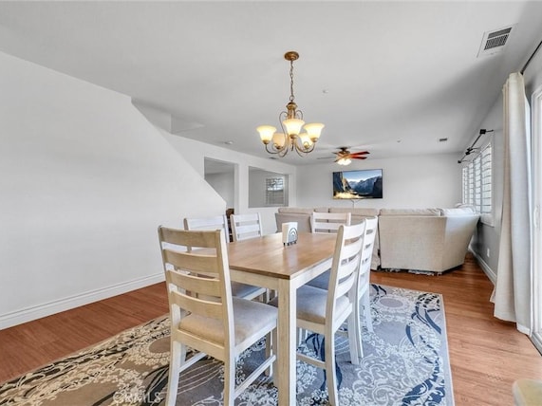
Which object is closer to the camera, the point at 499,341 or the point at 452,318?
the point at 499,341

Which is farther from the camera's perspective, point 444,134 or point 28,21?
point 444,134

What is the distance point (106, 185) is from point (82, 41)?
4.74 feet

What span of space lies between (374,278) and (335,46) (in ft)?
9.42

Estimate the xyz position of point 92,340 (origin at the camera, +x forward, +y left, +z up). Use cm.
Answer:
(208, 141, -109)

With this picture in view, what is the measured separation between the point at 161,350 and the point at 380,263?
10.2 feet

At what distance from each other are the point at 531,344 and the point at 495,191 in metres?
1.92

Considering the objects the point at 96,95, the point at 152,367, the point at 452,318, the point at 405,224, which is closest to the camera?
the point at 152,367

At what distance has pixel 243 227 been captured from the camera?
2449 millimetres

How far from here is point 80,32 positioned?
2.05 m

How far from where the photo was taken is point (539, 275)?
1.92 meters

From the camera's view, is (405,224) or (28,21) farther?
(405,224)

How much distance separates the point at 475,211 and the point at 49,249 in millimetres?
6063

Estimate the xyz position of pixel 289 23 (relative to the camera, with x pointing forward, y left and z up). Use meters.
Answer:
(1.84, -0.14, 1.31)

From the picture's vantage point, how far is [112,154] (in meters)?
3.05

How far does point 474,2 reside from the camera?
1.58 metres

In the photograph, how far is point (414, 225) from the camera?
11.4ft

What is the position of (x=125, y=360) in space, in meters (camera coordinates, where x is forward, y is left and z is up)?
(1.79, 0.99, -1.08)

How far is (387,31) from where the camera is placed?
74.9 inches

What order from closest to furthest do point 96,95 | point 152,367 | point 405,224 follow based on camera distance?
point 152,367, point 96,95, point 405,224

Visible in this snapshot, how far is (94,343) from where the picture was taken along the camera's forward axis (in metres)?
2.02

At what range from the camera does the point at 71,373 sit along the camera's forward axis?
5.54 ft

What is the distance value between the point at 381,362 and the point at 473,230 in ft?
10.9
